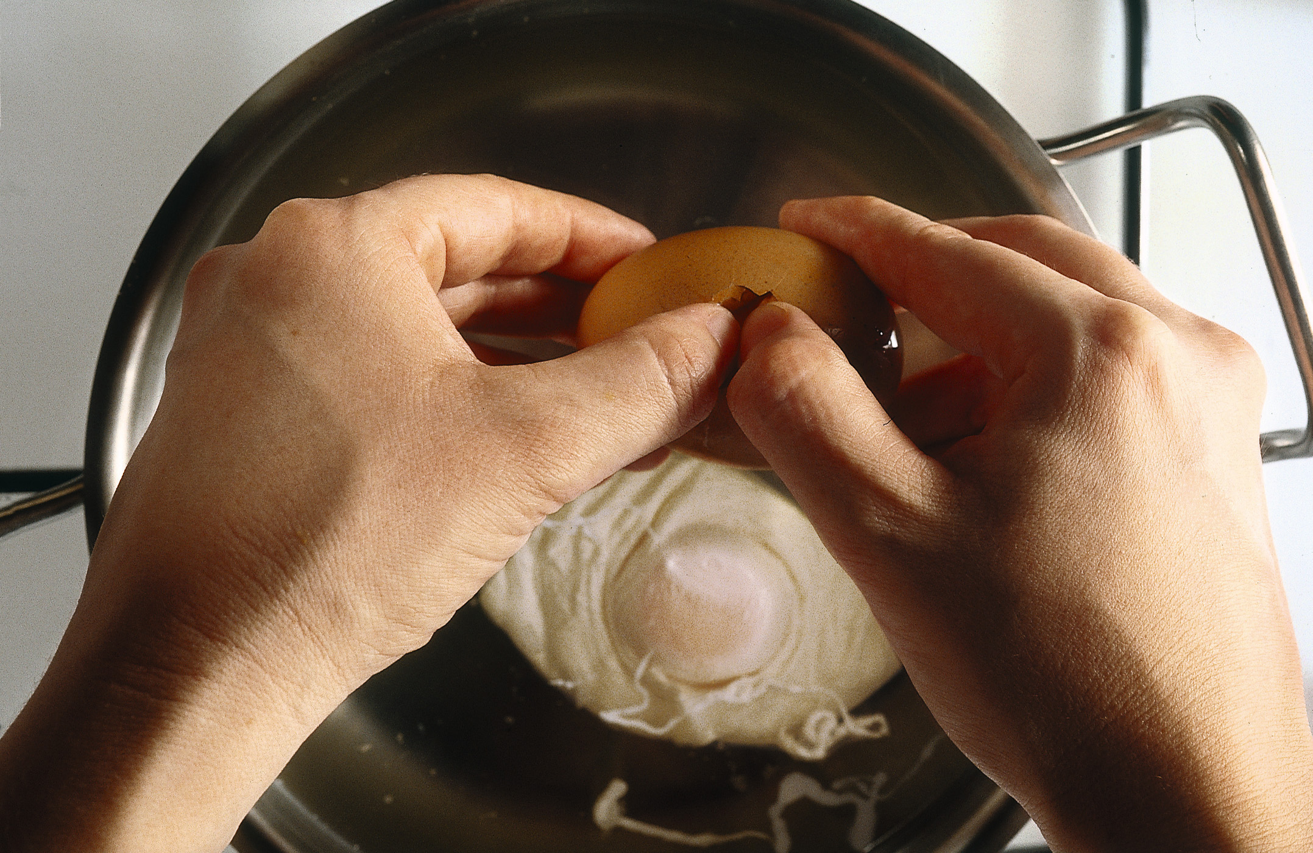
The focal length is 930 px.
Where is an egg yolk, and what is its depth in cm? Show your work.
Location: (704, 609)
Endpoints: (609, 615), (793, 605)
Span in the image = √((793 - 609)² + (615 - 605)²) = 184 px
True span ≈ 4.4 cm
Distance from the camera = focal length × true span / span in the image = 930 × 4.4 / 184 = 22.2 cm
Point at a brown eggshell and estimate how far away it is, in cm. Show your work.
Location: (741, 289)
Endpoints: (594, 289), (895, 326)
Span in the image = √((895 - 594)² + (326 - 289)²) = 303 px
True span ≈ 5.6 cm
Distance from the camera = focal length × true span / span in the image = 930 × 5.6 / 303 = 17.2 cm
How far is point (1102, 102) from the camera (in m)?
0.278
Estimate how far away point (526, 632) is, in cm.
22.5
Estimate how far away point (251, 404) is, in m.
0.141
